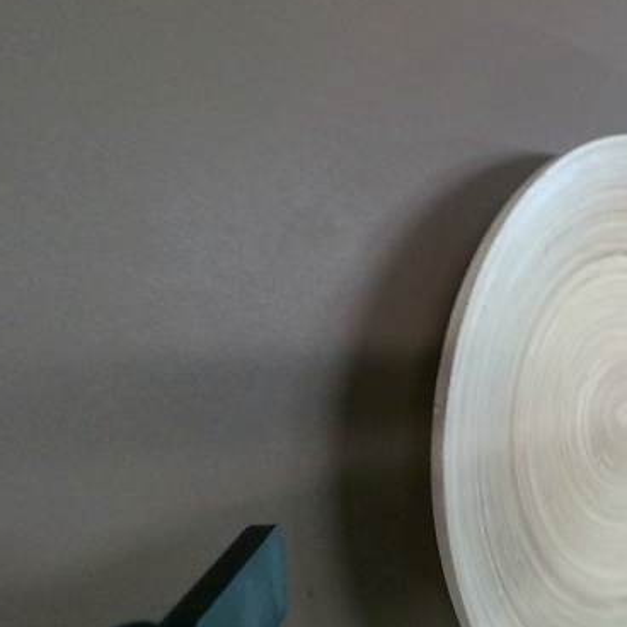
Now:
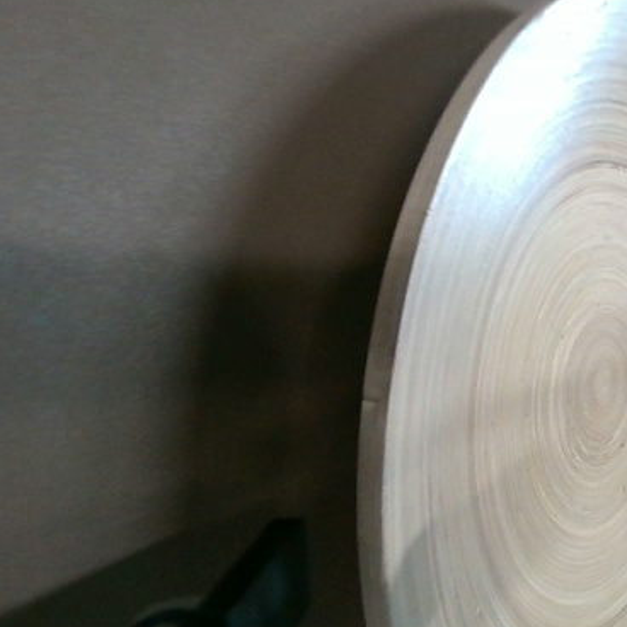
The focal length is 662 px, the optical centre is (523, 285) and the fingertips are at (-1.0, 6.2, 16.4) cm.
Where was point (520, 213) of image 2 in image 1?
[545, 294]
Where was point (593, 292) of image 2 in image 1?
[613, 346]
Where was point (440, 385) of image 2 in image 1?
[484, 415]
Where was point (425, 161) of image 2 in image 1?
[471, 267]
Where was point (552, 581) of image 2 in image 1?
[584, 556]
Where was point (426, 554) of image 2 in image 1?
[481, 536]
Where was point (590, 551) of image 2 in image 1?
[616, 538]
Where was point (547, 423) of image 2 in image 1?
[576, 441]
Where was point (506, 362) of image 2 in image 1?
[539, 397]
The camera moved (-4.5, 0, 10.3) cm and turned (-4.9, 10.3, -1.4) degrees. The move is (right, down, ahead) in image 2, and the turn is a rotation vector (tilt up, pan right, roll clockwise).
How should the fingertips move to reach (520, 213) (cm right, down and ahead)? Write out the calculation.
Match in image 1: (545, 294)
Lens distortion: small
Without the rotation = (545, 294) rotated by (4.9, -10.3, 1.4) degrees = (426, 236)
Parallax in x = 426 − 520 = -94 px
Pixels from centre = 426 − 523 = -97 px
Depth = (focal length × move right − pixels from centre × move ahead) ÷ parallax = (662 × (-4.5) − (-97) × 10.3) ÷ (-94) = (-2979 − (-999.1)) ÷ (-94) = -1979.9 ÷ (-94) = 21.1 cm
Right of the camera = (x − centre x) × depth ÷ focal length = (520 − 523) × 21.1 ÷ 662 = -0.1 cm
Down from the camera = (y − centre y) × depth ÷ focal length = (213 − 285) × 21.1 ÷ 662 = -2.3 cm
From the fingertips = (right, down, depth) − fingertips = (-0.1, -2.3, 21.1) − (-1.0, 6.2, 16.4) = (0.9, -8.5, 4.7) cm
Between the fingers? no
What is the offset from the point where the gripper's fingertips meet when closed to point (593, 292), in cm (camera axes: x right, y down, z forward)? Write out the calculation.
Match in image 1: (613, 346)
Lens distortion: small
Without the rotation = (613, 346) rotated by (4.9, -10.3, 1.4) degrees = (492, 290)
Parallax in x = 492 − 593 = -101 px
Pixels from centre = 492 − 523 = -31 px
Depth = (focal length × move right − pixels from centre × move ahead) ÷ parallax = (662 × (-4.5) − (-31) × 10.3) ÷ (-101) = (-2979 − (-319.3)) ÷ (-101) = -2659.7 ÷ (-101) = 26.3 cm
Right of the camera = (x − centre x) × depth ÷ focal length = (593 − 523) × 26.3 ÷ 662 = 2.8 cm
Down from the camera = (y − centre y) × depth ÷ focal length = (292 − 285) × 26.3 ÷ 662 = 0.3 cm
From the fingertips = (right, down, depth) − fingertips = (2.8, 0.3, 26.3) − (-1.0, 6.2, 16.4) = (3.8, -5.9, 9.9) cm
Between the fingers? no
